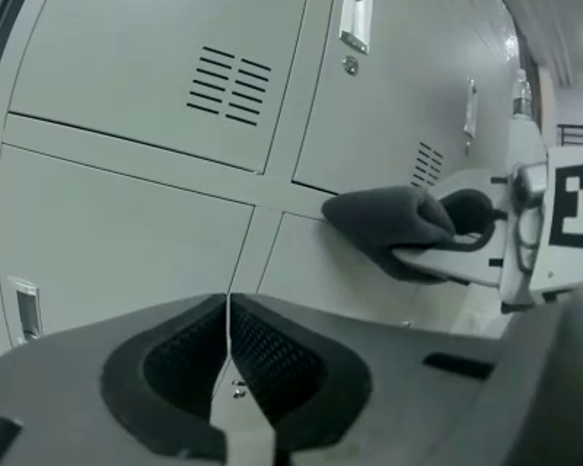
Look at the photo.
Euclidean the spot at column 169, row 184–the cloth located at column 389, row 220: 177 mm
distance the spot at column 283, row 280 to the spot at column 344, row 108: 194 mm
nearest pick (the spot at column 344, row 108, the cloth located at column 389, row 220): the cloth located at column 389, row 220
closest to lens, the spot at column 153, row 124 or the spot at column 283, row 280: the spot at column 153, row 124
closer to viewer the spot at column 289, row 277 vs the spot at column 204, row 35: the spot at column 204, row 35
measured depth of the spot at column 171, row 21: 111 mm
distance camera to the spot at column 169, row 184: 163 mm
